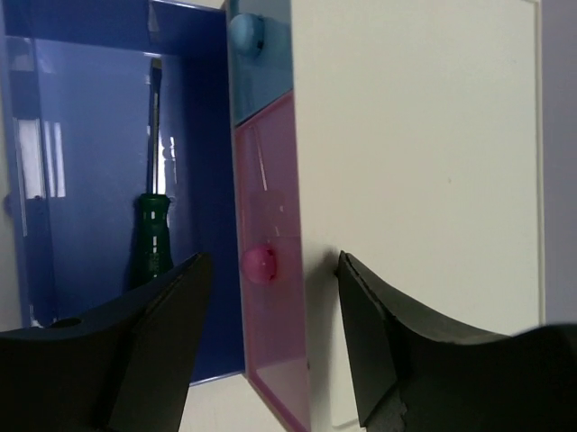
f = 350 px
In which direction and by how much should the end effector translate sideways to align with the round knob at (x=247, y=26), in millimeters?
13mm left
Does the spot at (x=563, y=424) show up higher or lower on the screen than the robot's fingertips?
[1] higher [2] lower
2
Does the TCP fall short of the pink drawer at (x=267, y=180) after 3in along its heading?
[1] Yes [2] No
2
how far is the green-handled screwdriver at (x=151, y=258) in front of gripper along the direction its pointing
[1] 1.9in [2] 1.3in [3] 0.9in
1
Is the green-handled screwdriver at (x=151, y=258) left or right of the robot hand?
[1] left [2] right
1
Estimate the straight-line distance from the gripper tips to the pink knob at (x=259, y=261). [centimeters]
1.8cm
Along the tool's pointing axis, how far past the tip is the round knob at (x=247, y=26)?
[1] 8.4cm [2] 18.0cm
1
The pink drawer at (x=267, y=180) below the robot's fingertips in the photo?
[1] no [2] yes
1
